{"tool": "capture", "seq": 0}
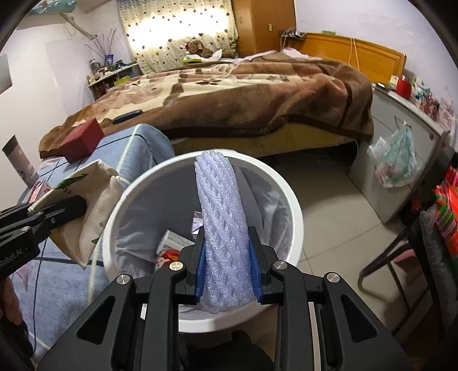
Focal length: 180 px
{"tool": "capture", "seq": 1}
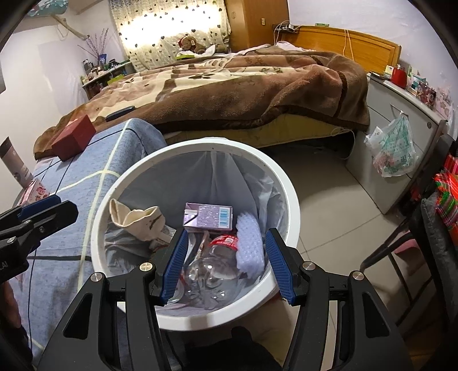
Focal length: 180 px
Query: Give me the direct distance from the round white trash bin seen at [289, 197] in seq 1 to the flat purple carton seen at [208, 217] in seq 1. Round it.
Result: 13 cm
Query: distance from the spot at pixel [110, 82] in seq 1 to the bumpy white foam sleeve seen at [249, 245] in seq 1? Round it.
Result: 263 cm
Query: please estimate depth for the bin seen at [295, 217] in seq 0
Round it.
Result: 17 cm
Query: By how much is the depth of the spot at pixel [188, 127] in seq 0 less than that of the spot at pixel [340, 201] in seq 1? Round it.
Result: 16 cm
